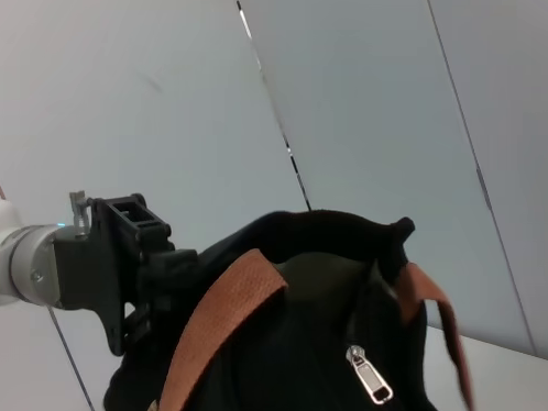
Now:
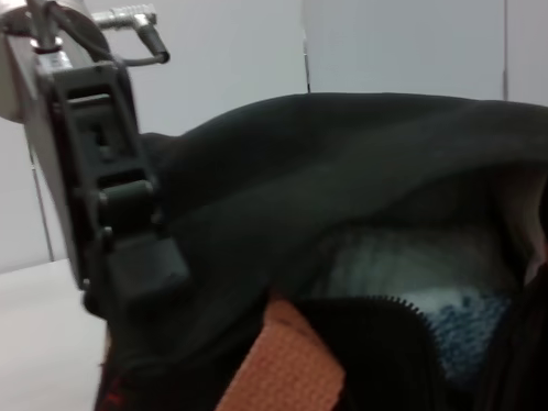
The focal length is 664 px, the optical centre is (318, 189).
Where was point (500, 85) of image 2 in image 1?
[478, 182]
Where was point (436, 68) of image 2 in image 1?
[417, 174]
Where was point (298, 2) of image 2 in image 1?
[280, 131]
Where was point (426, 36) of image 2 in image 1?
[400, 146]
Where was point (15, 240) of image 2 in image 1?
out of view
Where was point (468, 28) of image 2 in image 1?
[435, 135]
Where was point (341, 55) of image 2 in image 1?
[330, 172]
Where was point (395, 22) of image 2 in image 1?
[370, 137]
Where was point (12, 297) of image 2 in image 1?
out of view
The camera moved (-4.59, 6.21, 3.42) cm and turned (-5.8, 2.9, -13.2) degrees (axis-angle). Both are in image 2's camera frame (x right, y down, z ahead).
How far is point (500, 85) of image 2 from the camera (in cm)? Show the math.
In image 1: (478, 182)
Lens distortion: small
With the camera's turn undone = (478, 182) rotated by (5.8, -2.9, 13.2) degrees = (449, 148)
Shift in y = 148 − 85 = 63 px
Pixels from centre = 148 − 189 = -41 px
Depth = (focal length × move down − pixels from centre × move ahead) ÷ shift = (664 × 6.21 − (-41) × 3.42) ÷ 63 = (4123.44 − (-140.22)) ÷ 63 = 4263.66 ÷ 63 = 67.7 cm
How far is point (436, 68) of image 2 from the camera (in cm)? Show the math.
In image 1: (417, 174)
Lens distortion: small
With the camera's turn undone = (417, 174) rotated by (5.8, -2.9, 13.2) degrees = (392, 126)
Shift in y = 126 − 68 = 58 px
Pixels from centre = 126 − 189 = -63 px
Depth = (focal length × move down − pixels from centre × move ahead) ÷ shift = (664 × 6.21 − (-63) × 3.42) ÷ 58 = (4123.44 − (-215.46)) ÷ 58 = 4338.9 ÷ 58 = 74.8 cm
